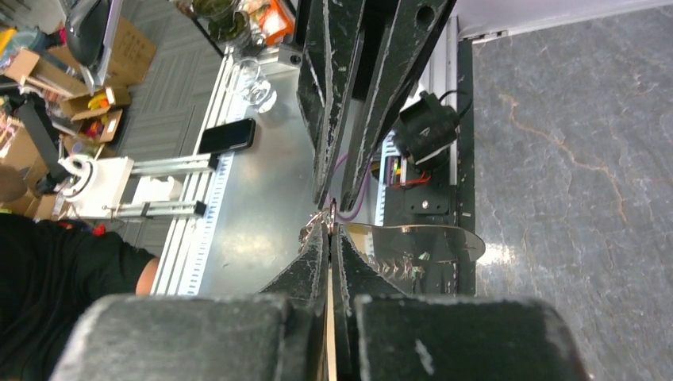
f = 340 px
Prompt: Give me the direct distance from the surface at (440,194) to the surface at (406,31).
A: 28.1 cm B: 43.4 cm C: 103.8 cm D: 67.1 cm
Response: B

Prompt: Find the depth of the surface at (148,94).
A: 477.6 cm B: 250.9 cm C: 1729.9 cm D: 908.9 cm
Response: B

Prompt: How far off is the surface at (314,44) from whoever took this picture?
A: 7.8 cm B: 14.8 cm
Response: B

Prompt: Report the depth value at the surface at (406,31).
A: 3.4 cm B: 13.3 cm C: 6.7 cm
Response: B

